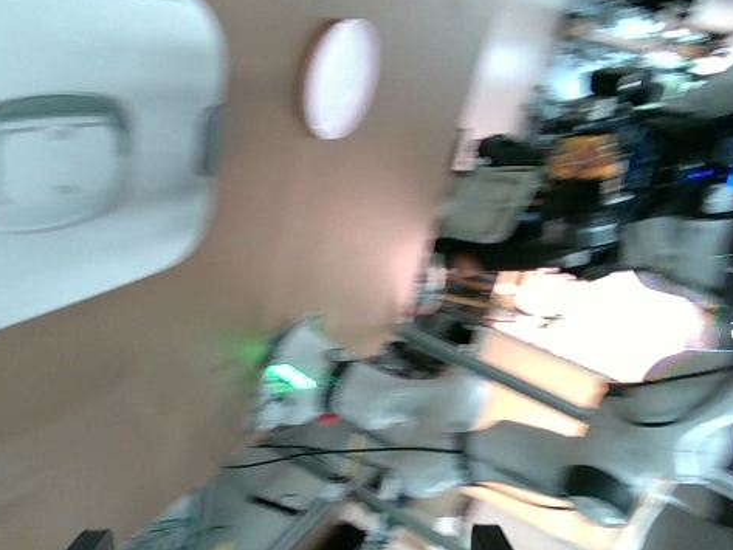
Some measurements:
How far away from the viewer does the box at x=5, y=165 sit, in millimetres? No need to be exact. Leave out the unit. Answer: 382
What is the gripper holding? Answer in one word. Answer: Nothing
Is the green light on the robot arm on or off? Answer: It is on
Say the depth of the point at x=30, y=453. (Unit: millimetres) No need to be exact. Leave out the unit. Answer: 678
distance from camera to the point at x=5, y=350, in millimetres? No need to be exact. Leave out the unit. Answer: 603
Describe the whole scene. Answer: This is a blurry, tilted view of a tan surface with part of a large white plastic object and a pale round item on it. A grey-white robot arm with black cables stretches across the lower part of the picture. Behind it is a cluttered room with a very bright patch of light.
